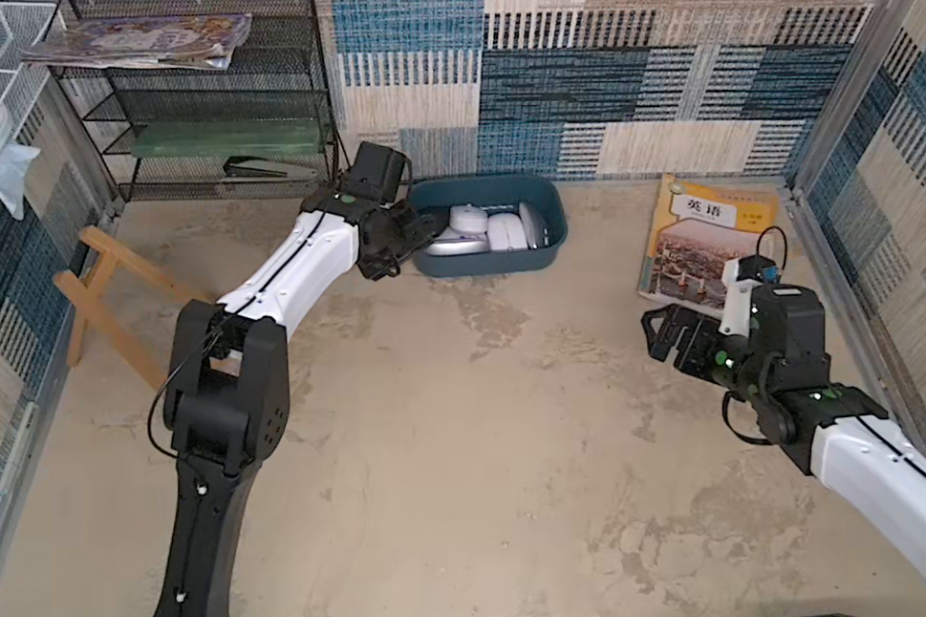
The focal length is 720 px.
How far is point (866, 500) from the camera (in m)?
0.553
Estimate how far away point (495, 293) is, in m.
1.093
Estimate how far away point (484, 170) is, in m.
1.245
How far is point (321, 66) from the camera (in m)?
1.041
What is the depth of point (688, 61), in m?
1.089
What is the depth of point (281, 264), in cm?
67.5
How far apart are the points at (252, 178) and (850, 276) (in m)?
0.949
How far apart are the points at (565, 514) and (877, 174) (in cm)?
67.9
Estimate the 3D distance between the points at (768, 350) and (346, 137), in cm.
72.6
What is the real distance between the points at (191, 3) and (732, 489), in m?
0.925
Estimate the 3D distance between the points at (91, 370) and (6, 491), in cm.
18.2
